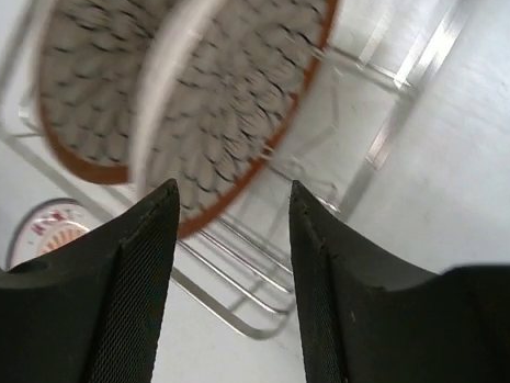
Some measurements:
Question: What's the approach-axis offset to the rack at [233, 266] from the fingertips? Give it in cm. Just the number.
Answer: 7.5

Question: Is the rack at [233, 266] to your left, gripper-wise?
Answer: Yes.

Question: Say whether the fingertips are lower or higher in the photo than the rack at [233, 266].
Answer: Higher.

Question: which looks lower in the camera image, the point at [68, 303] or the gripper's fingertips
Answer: The point at [68, 303].

